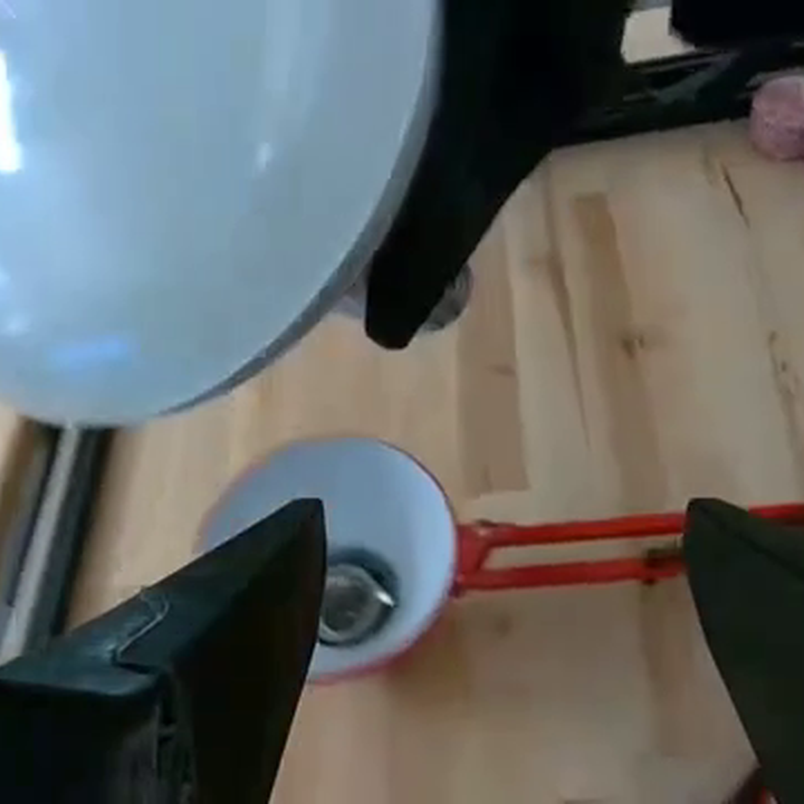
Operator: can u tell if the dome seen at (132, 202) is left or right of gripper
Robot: Left.
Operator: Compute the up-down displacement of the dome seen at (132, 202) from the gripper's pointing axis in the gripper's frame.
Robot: 48 mm up.
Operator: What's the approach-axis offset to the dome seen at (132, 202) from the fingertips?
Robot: 9 mm.
